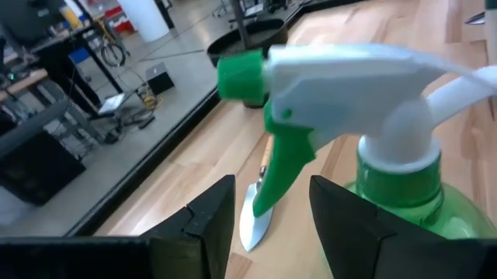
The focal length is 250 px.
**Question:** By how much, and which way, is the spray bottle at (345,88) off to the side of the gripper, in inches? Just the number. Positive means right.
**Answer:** 0.8

